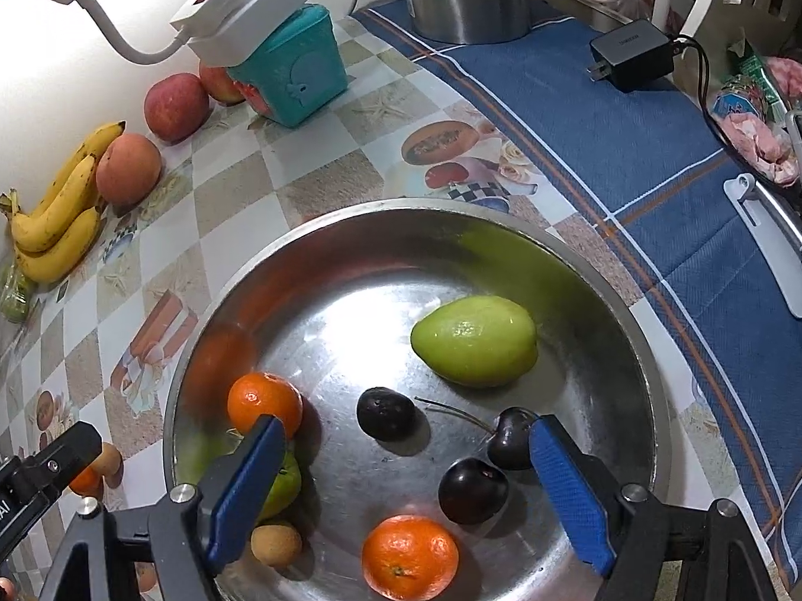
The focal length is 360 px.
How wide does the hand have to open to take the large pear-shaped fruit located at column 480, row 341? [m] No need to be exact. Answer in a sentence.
The large pear-shaped fruit located at column 480, row 341 is roughly 0.04 m across.
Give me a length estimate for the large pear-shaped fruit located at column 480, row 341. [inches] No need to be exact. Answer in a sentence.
The real-world length of the large pear-shaped fruit located at column 480, row 341 comes to approximately 2 in.
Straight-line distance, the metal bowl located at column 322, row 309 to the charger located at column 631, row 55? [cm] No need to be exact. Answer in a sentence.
Taking depth into account, the metal bowl located at column 322, row 309 and the charger located at column 631, row 55 are 30 cm apart.
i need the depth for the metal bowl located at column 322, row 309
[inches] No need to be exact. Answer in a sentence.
In camera coordinates, the metal bowl located at column 322, row 309 has a depth of 8 in.
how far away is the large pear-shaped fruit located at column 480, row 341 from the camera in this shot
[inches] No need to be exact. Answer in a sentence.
From where the picture was taken, the large pear-shaped fruit located at column 480, row 341 is about 6 in away.
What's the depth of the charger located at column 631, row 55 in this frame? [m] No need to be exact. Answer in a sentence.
The charger located at column 631, row 55 lies at roughly 0.18 m from the camera.
